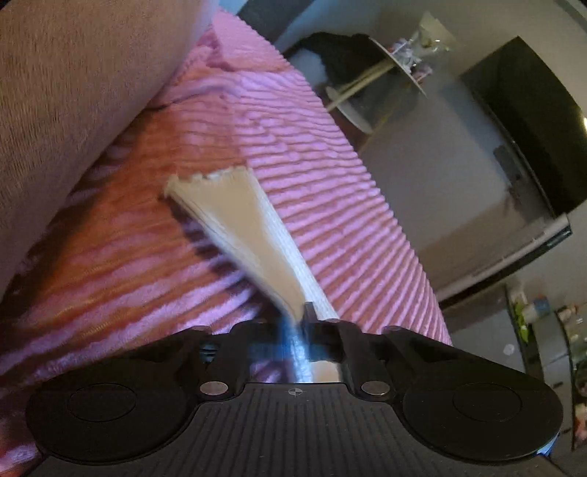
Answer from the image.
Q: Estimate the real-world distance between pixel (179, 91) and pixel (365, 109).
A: Around 164.1 centimetres, point to point.
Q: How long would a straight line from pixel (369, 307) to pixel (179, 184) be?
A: Estimated: 17.8 centimetres.
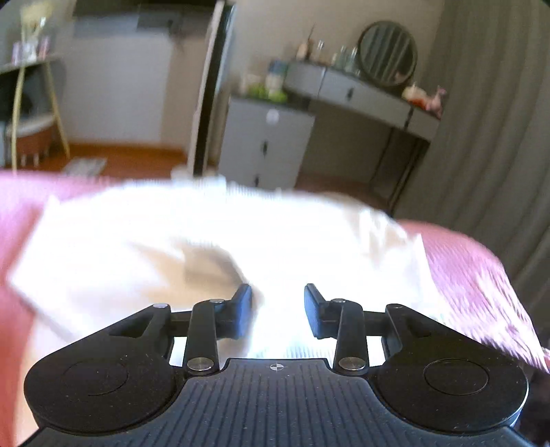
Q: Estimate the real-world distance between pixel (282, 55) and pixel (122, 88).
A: Around 97.4 centimetres, point to point.
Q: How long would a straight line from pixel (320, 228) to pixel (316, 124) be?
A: Estimated: 131.9 centimetres.
